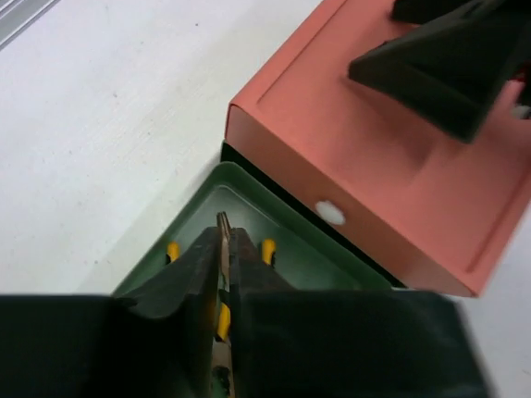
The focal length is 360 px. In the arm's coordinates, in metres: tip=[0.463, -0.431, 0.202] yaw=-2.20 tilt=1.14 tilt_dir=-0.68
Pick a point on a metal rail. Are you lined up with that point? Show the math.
Metal rail: at (4, 23)
Going straight down, the gripper lands at: (209, 263)
Error right in the image ~ -0.209 m
Error up in the image ~ 0.233 m
Image right, in the arm's axes = (cos(yaw), sin(yaw)) = (cos(-2.20), sin(-2.20)) = (-0.589, -0.808)
Image up, in the arm's axes = (-sin(yaw), cos(yaw)) = (0.808, -0.589)
Move = error right * image right + error up * image up = -0.209 * (-0.589, -0.808) + 0.233 * (0.808, -0.589) = (0.311, 0.032) m
New position = tip + move = (0.463, -0.431) + (0.311, 0.032) = (0.774, -0.399) m
Distance to move = sqrt(0.311**2 + 0.032**2) = 0.313 m
Lined up (within 0.02 m)? 0.313 >= 0.02, so no
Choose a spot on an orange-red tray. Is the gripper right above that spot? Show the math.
Orange-red tray: at (355, 153)
Going straight down, the gripper lands at: (209, 263)
Error right in the image ~ 0.082 m
Error up in the image ~ 0.056 m
Image right, in the arm's axes = (cos(yaw), sin(yaw)) = (cos(-2.20), sin(-2.20)) = (-0.589, -0.808)
Image up, in the arm's axes = (-sin(yaw), cos(yaw)) = (0.808, -0.589)
Move = error right * image right + error up * image up = 0.082 * (-0.589, -0.808) + 0.056 * (0.808, -0.589) = (-0.003, -0.099) m
New position = tip + move = (0.463, -0.431) + (-0.003, -0.099) = (0.460, -0.530) m
Distance to move = sqrt((-0.003)**2 + (-0.099)**2) = 0.099 m
Lined up (within 0.02 m)? 0.099 >= 0.02, so no
